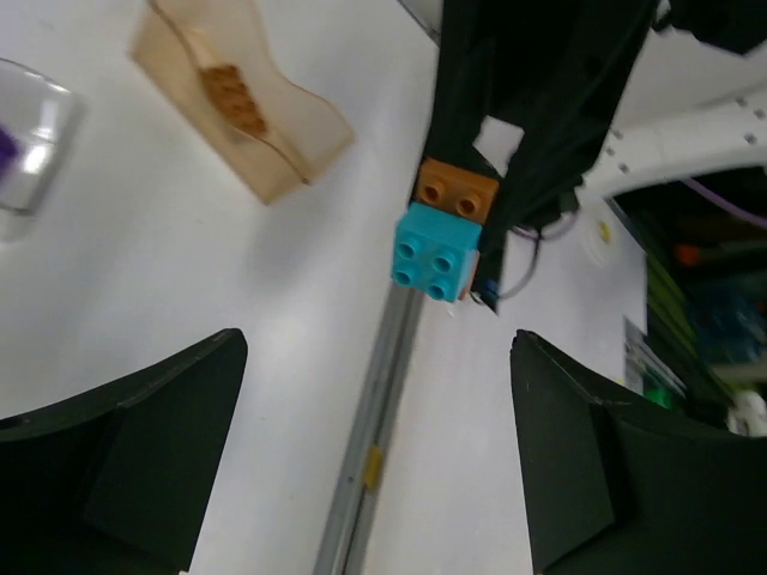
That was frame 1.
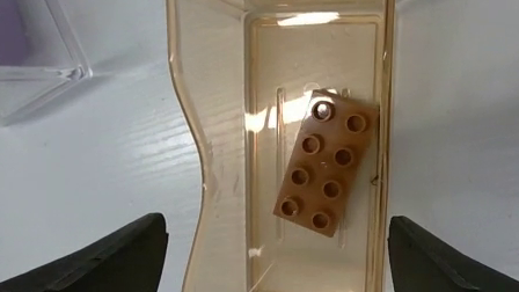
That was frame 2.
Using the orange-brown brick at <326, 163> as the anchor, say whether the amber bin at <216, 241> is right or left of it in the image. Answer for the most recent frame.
Left.
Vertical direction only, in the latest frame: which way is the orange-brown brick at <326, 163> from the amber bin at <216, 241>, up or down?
Up.
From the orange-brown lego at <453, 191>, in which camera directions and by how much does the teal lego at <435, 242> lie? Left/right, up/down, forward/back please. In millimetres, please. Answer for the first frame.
Left: 8 mm, down: 22 mm, back: 5 mm.
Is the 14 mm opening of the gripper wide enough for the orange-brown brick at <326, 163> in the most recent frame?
Nope.
